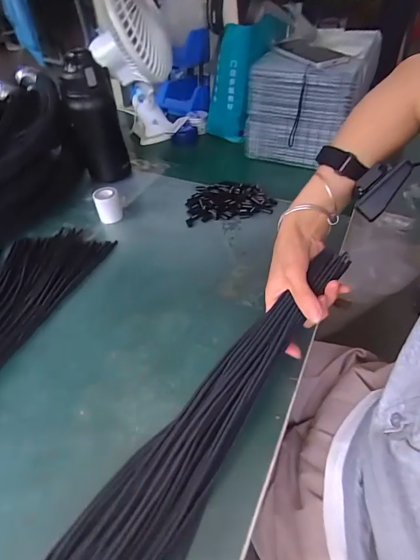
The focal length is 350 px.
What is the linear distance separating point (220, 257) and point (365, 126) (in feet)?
0.907

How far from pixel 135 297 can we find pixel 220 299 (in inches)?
4.96

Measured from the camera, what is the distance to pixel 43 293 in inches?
20.72

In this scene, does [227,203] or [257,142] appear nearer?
[227,203]

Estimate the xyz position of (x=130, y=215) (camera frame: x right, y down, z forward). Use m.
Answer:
(-0.155, -0.126, 0.681)

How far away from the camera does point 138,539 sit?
0.292 m

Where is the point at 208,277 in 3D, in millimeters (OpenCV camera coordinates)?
(-2, -4, 546)

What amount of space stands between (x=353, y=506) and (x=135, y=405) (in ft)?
0.842

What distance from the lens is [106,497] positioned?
0.319m

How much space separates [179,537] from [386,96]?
48.4 cm

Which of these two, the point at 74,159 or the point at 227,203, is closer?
the point at 227,203

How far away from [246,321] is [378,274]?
0.560 metres

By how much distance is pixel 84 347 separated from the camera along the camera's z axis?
0.459 m

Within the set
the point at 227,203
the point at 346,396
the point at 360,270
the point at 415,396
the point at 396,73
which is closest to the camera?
the point at 415,396

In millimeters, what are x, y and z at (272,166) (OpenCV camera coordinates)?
(142, -256, 787)

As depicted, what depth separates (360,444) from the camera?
1.321ft

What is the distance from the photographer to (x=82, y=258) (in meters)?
0.591

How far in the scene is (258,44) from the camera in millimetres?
728

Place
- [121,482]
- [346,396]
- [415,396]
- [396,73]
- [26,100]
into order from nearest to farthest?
[415,396], [121,482], [396,73], [346,396], [26,100]

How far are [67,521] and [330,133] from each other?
2.424 ft

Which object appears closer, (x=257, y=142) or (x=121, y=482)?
(x=121, y=482)

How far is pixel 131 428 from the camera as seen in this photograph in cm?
38.1

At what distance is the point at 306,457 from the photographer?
1.459 feet
